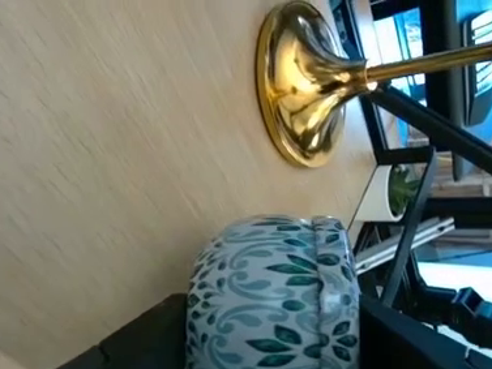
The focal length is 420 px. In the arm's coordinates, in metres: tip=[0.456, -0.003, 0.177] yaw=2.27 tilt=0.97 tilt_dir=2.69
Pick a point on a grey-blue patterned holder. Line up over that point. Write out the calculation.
Grey-blue patterned holder: pixel (272, 331)
Where the gripper would land: (175, 301)
Offset right in the image ≈ -0.021 m (measured in the arm's xy plane; from this camera angle, the point appears right of the landing spot)
Offset up in the image ≈ 0.000 m
Image right, in the arm's axes = (cos(yaw), sin(yaw)) = (cos(2.27), sin(2.27)) = (-0.644, 0.765)
Image up, in the arm's axes = (-sin(yaw), cos(yaw)) = (-0.765, -0.644)
Move = offset right · image right + offset up · image up = -0.021 · (-0.644, 0.765) + 0.000 · (-0.765, -0.644) = (0.014, -0.016) m
Target = tip + move = (0.456, -0.003) + (0.014, -0.016) = (0.470, -0.019) m
Length of the move = √(0.014² + (-0.016)²) = 0.021 m
Lined up before the move (within 0.02 m)? 0.021 ≥ 0.02, so no
